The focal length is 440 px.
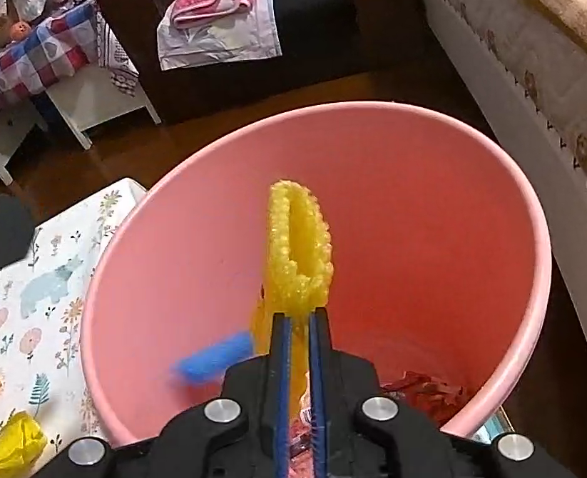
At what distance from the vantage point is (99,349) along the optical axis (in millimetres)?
189

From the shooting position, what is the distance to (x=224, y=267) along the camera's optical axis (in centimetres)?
29.0

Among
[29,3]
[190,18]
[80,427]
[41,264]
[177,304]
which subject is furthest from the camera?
[29,3]

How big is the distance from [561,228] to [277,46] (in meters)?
0.915

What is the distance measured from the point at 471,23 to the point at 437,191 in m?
0.631

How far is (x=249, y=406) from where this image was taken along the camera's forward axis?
0.275 feet

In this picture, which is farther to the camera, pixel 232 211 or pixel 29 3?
pixel 29 3

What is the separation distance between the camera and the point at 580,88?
0.369 m

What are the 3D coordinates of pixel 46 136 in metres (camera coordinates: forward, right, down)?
(1.898, -1.230, -0.494)

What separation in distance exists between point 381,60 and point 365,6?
177 millimetres

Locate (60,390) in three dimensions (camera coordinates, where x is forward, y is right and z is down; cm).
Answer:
(22.4, -13.7, 9.2)

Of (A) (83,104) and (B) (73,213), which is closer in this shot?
(B) (73,213)

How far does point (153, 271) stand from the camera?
248mm

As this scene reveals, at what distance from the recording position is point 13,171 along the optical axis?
5.893 feet

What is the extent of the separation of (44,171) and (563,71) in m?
1.847

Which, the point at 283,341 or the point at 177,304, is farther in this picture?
the point at 177,304

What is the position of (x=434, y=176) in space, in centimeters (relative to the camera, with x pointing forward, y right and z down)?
(23.6, 7.9, -3.5)

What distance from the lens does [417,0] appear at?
1063 millimetres

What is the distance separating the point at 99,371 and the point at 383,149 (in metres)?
0.194

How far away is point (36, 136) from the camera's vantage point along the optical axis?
1943 millimetres

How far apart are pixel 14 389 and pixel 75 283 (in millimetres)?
88

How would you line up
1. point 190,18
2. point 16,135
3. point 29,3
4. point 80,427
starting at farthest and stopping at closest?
point 16,135
point 29,3
point 190,18
point 80,427

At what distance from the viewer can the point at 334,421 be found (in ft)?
0.259
